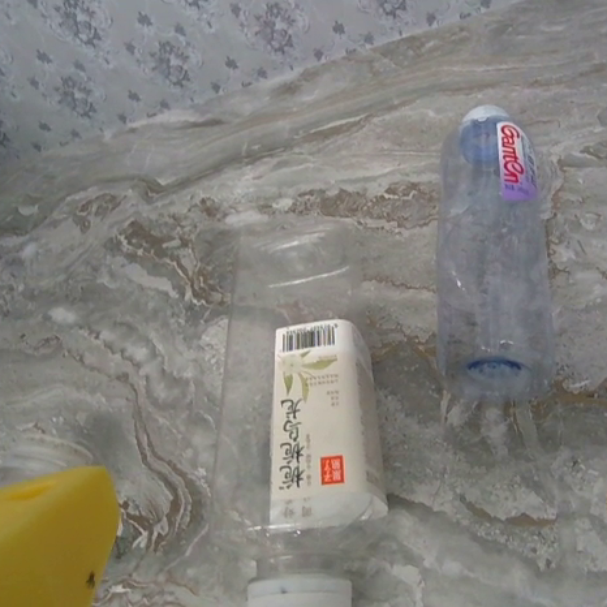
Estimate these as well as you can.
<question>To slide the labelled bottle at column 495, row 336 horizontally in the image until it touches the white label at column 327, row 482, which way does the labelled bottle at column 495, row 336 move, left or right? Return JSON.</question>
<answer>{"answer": "left"}</answer>
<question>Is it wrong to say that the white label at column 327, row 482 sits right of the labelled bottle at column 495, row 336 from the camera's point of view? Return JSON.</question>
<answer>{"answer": "yes"}</answer>
